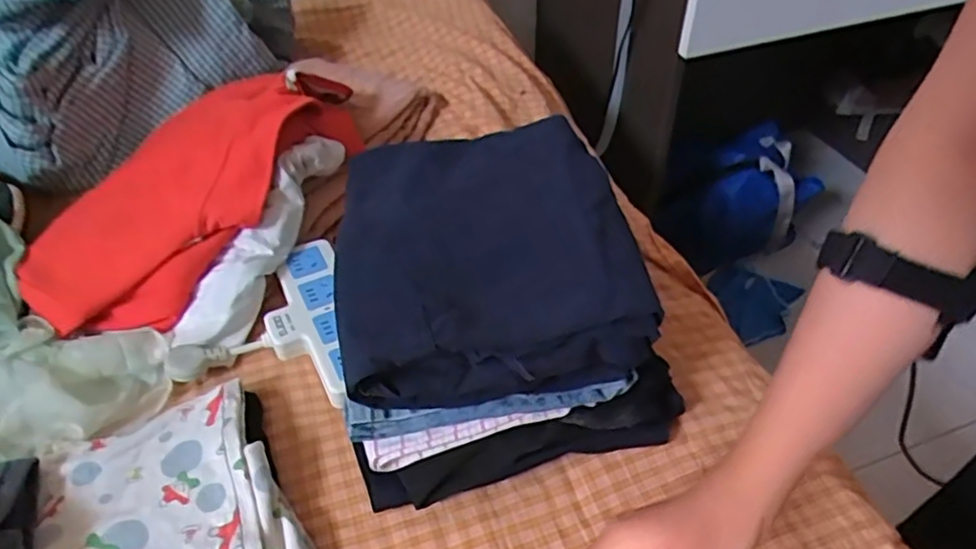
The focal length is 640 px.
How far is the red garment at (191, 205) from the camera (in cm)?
63.3
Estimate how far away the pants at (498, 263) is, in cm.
47.7
